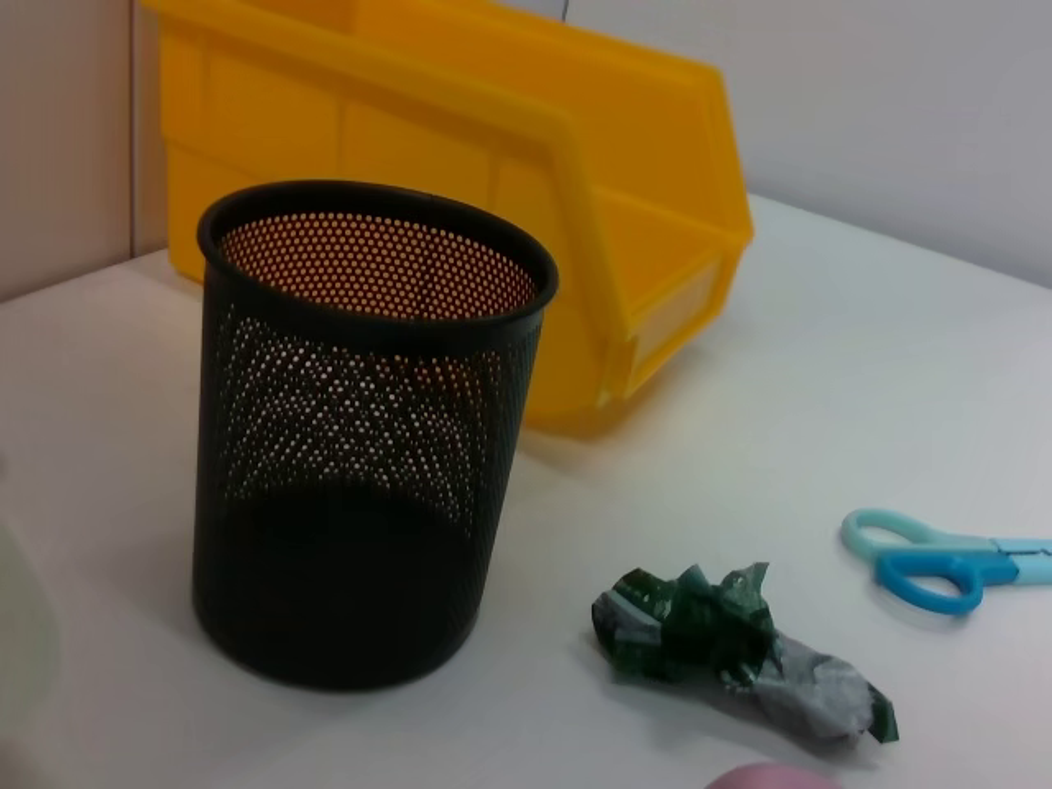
### The pen holder, length end to end, in mm?
130

### Jaw opening for the pen holder, in mm?
75

### Can you tell me which is farther away, the pen holder or the yellow bin?
yellow bin

